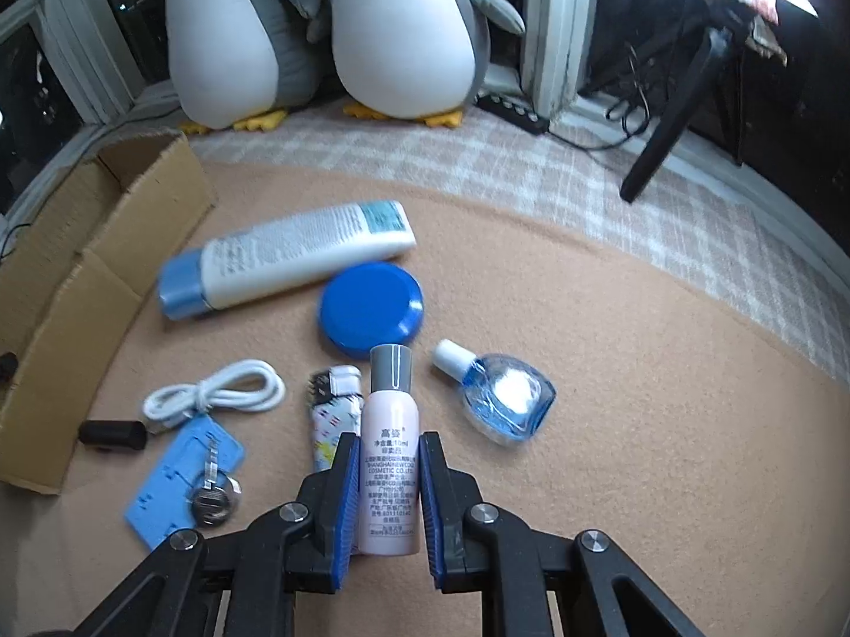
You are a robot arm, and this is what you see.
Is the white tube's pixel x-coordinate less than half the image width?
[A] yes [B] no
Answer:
A
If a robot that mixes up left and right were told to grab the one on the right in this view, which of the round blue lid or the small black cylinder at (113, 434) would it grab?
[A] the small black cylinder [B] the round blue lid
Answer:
A
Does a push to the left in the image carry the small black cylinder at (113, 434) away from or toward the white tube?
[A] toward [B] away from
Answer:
B
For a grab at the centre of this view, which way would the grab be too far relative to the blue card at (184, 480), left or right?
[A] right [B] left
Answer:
A
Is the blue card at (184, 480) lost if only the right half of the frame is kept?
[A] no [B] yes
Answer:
B
